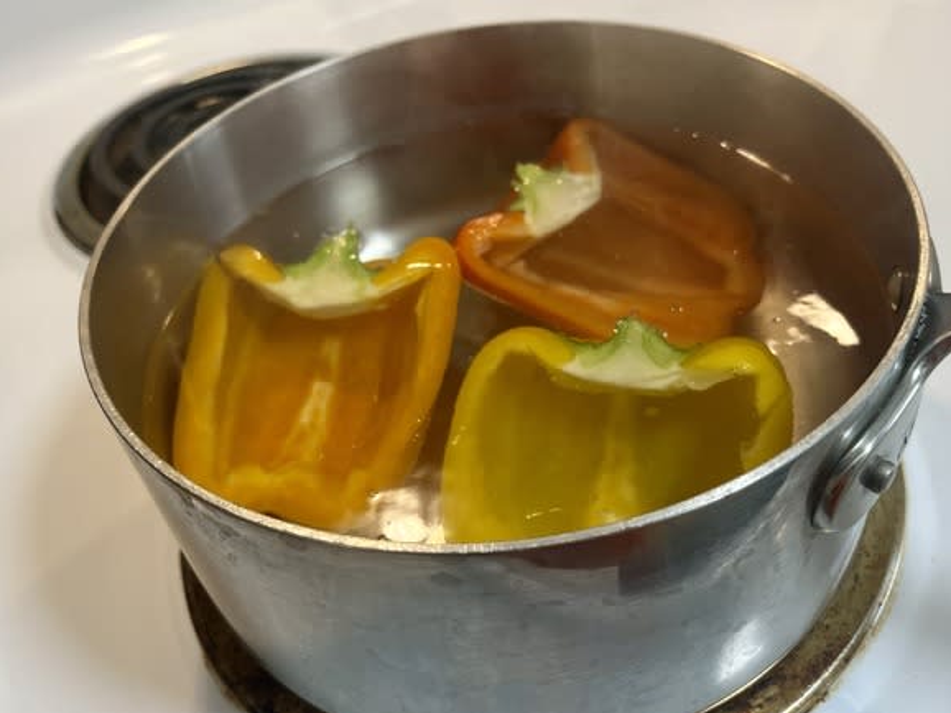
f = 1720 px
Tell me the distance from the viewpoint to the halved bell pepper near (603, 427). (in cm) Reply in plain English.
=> In camera coordinates, the halved bell pepper near (603, 427) has a depth of 43.5 cm.
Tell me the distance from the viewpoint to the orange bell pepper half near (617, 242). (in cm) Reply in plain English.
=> In camera coordinates, the orange bell pepper half near (617, 242) has a depth of 50.3 cm.
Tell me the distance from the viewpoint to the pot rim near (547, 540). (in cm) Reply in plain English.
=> In camera coordinates, the pot rim near (547, 540) has a depth of 34.6 cm.
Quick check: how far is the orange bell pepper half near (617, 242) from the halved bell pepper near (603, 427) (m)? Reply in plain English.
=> The segment joining the orange bell pepper half near (617, 242) and the halved bell pepper near (603, 427) has a length of 0.085 m.
